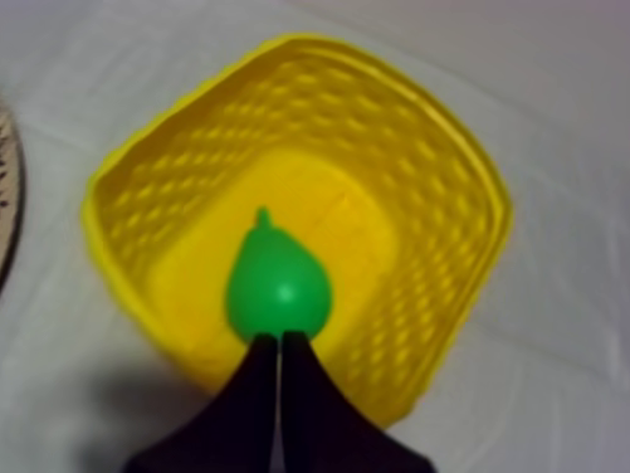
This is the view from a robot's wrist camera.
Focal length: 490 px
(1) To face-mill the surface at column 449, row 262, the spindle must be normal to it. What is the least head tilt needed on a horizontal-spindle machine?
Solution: 13°
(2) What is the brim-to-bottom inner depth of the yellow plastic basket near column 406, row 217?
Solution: 0.105 m
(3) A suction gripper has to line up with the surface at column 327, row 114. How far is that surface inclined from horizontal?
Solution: 83°
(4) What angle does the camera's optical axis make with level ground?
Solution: 61°
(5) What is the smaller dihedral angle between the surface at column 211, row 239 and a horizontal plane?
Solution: 1°
